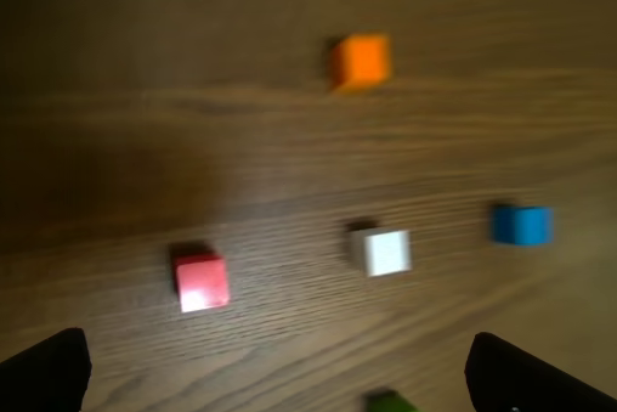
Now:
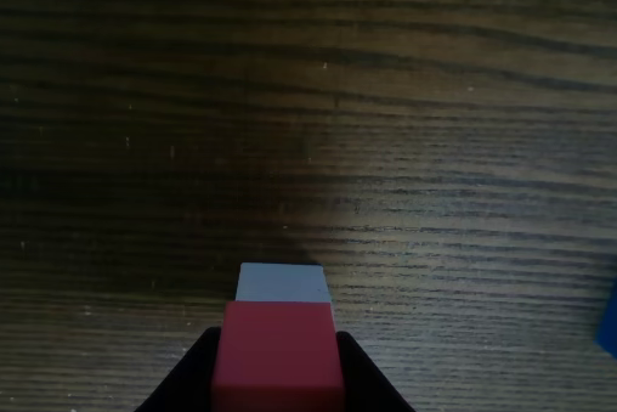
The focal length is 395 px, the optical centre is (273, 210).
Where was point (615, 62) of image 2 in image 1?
[473, 130]
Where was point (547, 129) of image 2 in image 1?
[459, 157]
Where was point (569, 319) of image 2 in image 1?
[490, 237]
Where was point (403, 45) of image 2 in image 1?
[403, 133]
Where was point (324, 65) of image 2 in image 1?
[377, 144]
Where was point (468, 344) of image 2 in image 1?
[456, 258]
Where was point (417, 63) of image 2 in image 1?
[409, 139]
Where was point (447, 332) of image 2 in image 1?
[446, 253]
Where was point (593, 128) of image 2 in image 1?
[474, 154]
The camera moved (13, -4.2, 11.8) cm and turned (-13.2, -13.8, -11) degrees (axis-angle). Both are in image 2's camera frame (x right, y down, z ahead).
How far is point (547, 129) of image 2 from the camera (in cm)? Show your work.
Match in image 1: (459, 157)
Lens distortion: small
Without the rotation = (459, 157) rotated by (13.2, 13.8, 11) degrees = (627, 99)
Shift in x = 627 − 547 = 80 px
Pixels from centre = 627 − 273 = 354 px
Depth = (focal length × move right − pixels from centre × move ahead) / shift = (395 × 13 − 354 × 11.8) / 80 = (5135 − 4177.2) / 80 = 957.8 / 80 = 12.0 cm
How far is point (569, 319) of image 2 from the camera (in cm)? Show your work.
Match in image 1: (490, 237)
Lens distortion: small
Without the rotation = (490, 237) rotated by (13.2, 13.8, 11) degrees = (633, 201)
Shift in y = 201 − 319 = -118 px
Pixels from centre = 201 − 210 = -9 px
Depth = (focal length × move down − pixels from centre × move ahead) / shift = (395 × (-4.2) − (-9) × 11.8) / (-118) = (-1659 − (-106.2)) / (-118) = -1552.8 / (-118) = 13.2 cm
